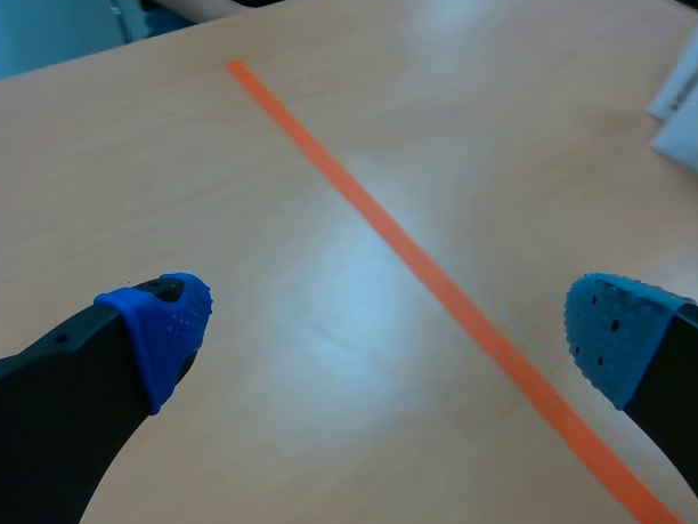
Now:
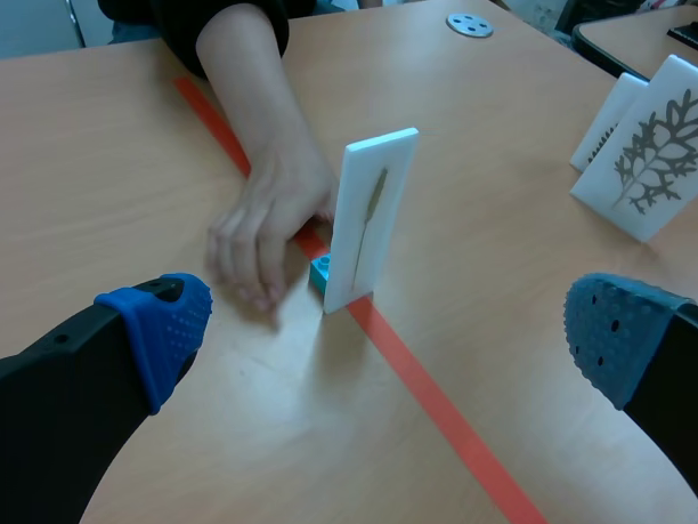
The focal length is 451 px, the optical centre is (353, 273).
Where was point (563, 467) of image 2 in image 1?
hidden
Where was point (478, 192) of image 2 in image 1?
[547, 153]
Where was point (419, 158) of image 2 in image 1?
[480, 121]
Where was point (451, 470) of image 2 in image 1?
[539, 446]
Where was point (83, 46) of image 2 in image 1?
[128, 41]
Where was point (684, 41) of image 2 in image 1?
out of view
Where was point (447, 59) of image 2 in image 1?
[503, 13]
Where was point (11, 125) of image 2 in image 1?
[79, 122]
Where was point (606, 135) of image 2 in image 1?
[692, 78]
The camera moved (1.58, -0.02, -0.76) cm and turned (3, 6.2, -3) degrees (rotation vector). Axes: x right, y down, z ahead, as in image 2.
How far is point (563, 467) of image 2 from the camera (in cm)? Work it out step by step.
In image 1: hidden, so can't triangulate
Depth by eye ≈ 29.4 cm
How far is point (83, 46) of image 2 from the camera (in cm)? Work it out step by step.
In image 1: (128, 41)
Lens distortion: small
With the camera's turn undone = (128, 41) rotated by (-3, -6.2, 3) degrees = (83, 44)
Parallax in y = 44 - 46 = -2 px, too small to triangulate
Depth by eye ≈ 90.6 cm
